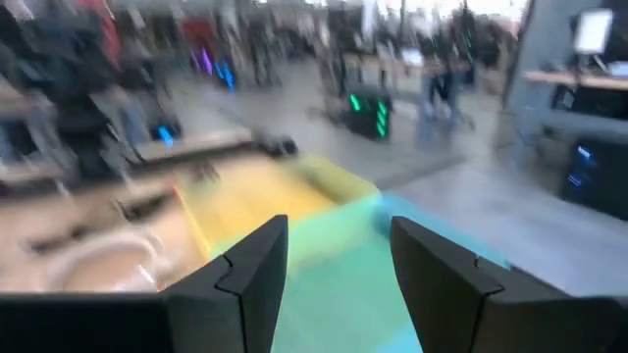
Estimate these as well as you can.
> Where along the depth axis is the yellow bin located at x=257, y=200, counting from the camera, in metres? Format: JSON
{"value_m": 0.560}
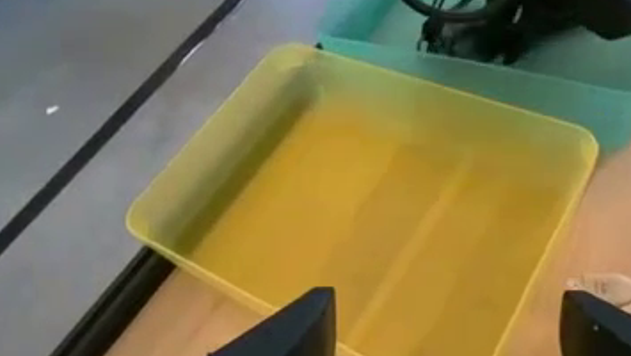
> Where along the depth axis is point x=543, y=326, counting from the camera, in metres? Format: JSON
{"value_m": 0.337}
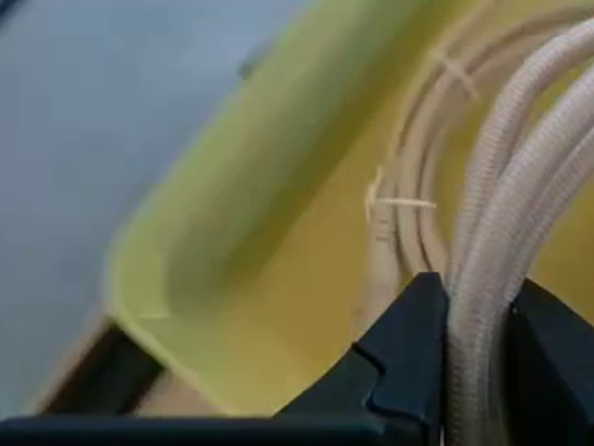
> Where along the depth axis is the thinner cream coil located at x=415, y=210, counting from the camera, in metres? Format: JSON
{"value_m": 0.196}
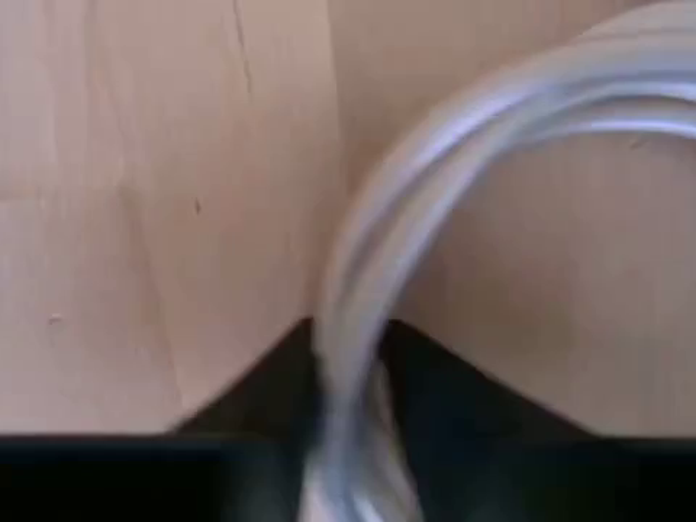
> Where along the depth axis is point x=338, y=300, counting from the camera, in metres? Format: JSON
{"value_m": 0.094}
